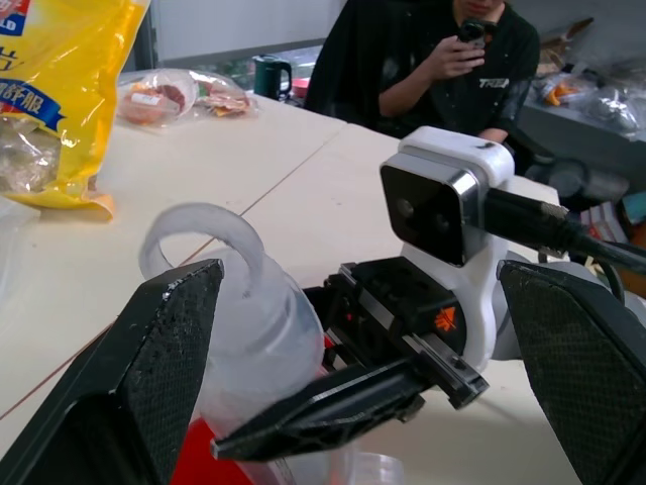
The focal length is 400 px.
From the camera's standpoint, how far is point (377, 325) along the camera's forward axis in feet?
0.515

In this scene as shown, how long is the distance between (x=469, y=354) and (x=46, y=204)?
15.27 inches

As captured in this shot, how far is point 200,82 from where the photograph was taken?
65.5 centimetres

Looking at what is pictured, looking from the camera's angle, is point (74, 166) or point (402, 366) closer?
point (402, 366)

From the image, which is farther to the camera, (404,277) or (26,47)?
(26,47)

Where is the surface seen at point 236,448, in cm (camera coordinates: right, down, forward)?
(-2.3, 5.6, 10.8)

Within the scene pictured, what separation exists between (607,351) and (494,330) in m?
0.111

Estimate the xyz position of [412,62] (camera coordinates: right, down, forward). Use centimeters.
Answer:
(25.2, -51.1, 110.1)

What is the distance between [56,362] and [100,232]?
5.81 inches

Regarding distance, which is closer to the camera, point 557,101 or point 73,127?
point 73,127

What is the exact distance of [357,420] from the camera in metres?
0.123

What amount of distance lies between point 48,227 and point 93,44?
17.9 cm

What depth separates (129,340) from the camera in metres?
0.064

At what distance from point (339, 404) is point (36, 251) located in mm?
345

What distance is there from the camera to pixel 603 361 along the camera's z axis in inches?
2.49

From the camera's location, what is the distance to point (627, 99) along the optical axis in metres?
1.314

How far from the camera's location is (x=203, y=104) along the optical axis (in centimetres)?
63.6

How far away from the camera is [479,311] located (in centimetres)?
16.5

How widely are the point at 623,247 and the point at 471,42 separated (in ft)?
3.165

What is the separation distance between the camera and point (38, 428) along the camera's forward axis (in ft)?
0.173

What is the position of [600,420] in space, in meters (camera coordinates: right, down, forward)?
(0.045, 0.029, 0.064)

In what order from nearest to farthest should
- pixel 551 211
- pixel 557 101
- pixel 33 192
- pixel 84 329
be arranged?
pixel 551 211, pixel 84 329, pixel 33 192, pixel 557 101

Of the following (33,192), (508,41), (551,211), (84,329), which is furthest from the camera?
(508,41)
